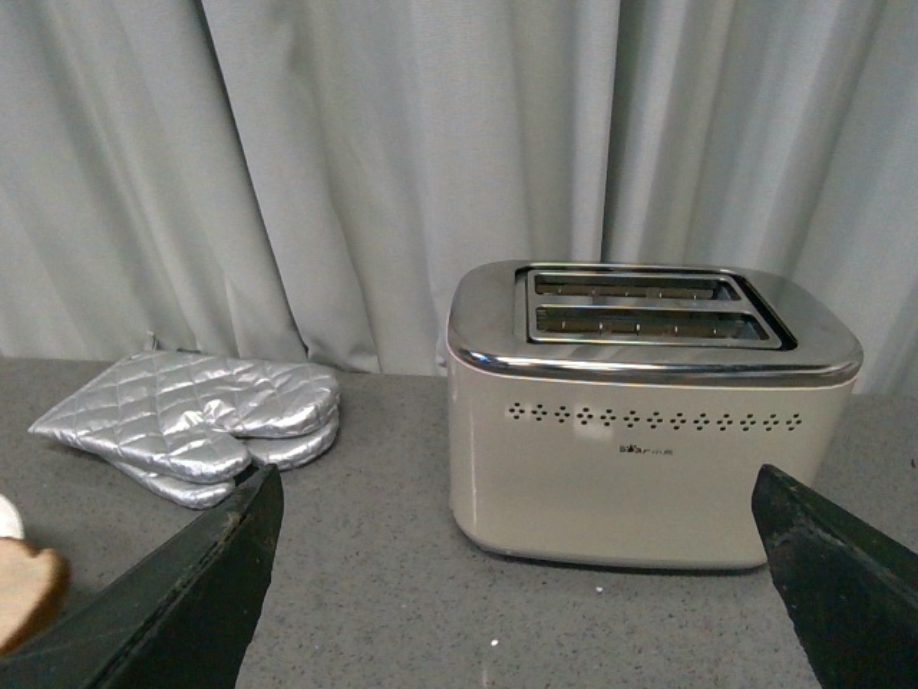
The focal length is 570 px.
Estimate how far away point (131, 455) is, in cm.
47.9
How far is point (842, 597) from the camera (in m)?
0.08
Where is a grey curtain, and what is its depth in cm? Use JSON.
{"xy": [359, 172], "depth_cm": 54.1}
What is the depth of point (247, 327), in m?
0.61
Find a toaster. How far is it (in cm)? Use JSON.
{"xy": [646, 416], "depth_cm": 33.0}
